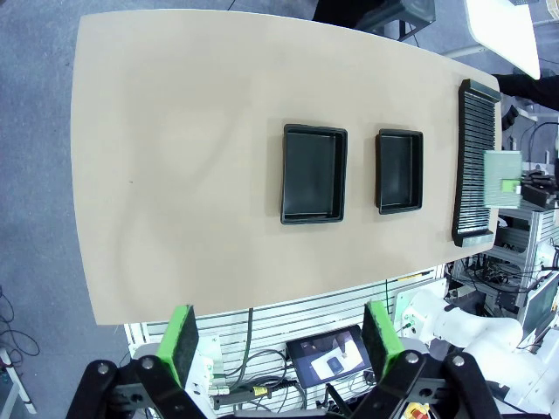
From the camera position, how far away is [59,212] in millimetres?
1193

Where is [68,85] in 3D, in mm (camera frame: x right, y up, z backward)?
(-949, 574, -1102)

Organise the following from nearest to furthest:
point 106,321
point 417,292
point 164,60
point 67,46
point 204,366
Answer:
point 164,60
point 106,321
point 204,366
point 417,292
point 67,46

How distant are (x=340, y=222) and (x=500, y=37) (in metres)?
0.97

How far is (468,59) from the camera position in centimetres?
195.7

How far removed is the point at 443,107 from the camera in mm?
739

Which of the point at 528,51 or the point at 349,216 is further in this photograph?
the point at 528,51

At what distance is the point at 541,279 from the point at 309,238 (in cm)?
179.7

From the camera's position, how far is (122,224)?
1.697 feet

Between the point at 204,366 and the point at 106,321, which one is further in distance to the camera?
the point at 204,366

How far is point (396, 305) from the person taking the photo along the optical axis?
969 millimetres

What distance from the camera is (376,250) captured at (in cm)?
73.0

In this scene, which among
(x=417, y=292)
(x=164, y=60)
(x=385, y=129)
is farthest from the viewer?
(x=417, y=292)

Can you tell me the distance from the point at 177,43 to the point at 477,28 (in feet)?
3.05

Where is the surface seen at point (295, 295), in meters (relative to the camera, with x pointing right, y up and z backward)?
(0.034, -0.180, -0.670)

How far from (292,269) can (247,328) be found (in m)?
0.26

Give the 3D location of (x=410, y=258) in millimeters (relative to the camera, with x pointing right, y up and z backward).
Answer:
(344, -121, -779)

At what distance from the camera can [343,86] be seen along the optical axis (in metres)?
0.62

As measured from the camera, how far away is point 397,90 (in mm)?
675

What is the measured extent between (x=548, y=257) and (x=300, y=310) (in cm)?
171.2

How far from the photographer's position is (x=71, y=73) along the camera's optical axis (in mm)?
1096

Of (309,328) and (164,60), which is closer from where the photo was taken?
(164,60)

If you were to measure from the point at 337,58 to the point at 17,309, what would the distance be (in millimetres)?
1789
